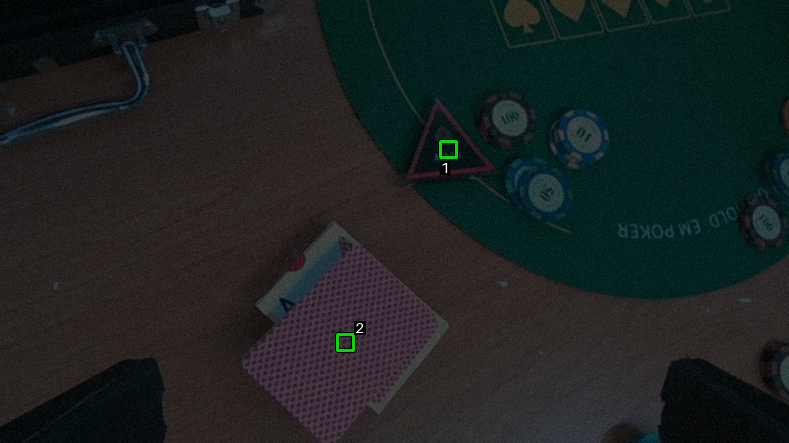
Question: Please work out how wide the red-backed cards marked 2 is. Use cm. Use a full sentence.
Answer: The width across the red-backed cards marked 2 works out to 8.8 cm.

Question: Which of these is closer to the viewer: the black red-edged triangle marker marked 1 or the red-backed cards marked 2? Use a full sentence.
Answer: Weighing the black red-edged triangle marker marked 1 against the red-backed cards marked 2 for camera distance, the nearer is the red-backed cards.

